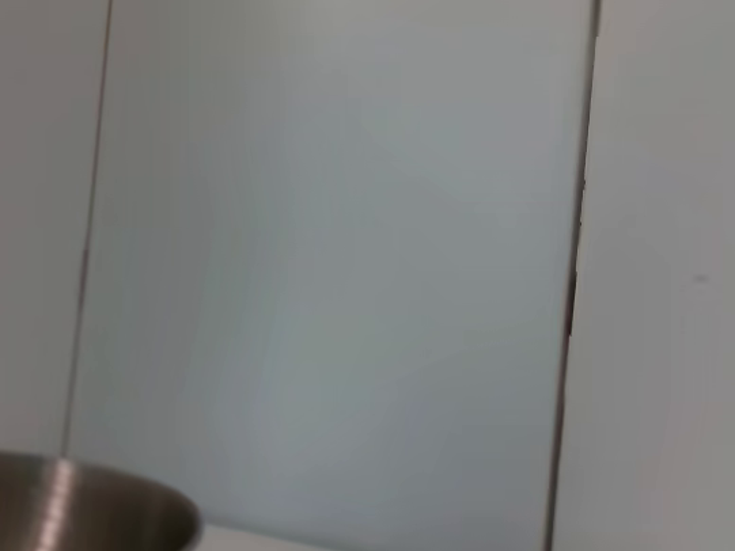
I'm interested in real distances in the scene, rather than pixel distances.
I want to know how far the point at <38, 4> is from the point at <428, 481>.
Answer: 52.7cm
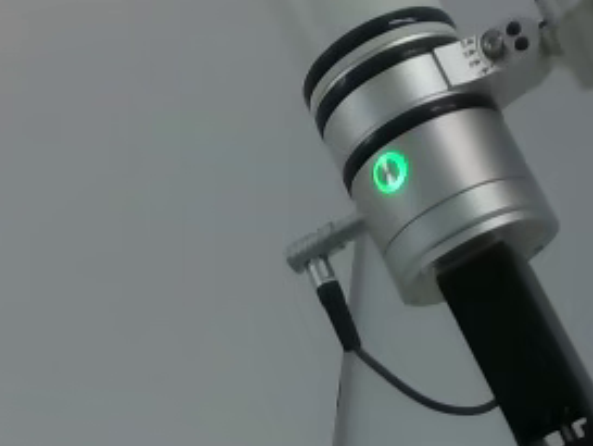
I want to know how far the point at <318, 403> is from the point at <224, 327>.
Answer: 10.7cm
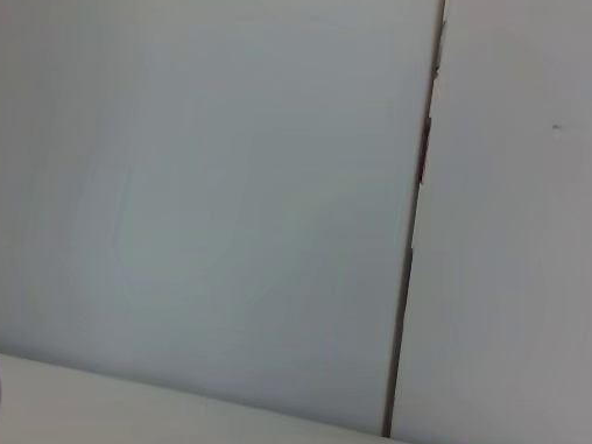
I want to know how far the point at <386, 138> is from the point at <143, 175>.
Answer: 18.3cm
